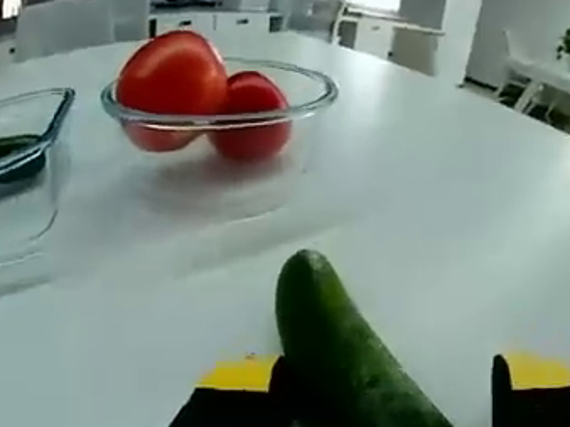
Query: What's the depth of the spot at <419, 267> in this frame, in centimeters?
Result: about 18.0 cm
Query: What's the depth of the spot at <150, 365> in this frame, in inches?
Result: about 5.1 in
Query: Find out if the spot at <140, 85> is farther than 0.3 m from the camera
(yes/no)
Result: no
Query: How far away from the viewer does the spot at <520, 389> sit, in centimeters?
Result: about 7.0 cm
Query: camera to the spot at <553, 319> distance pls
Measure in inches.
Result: about 5.5 in
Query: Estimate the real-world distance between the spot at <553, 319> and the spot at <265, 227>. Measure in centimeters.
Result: about 16.8 cm
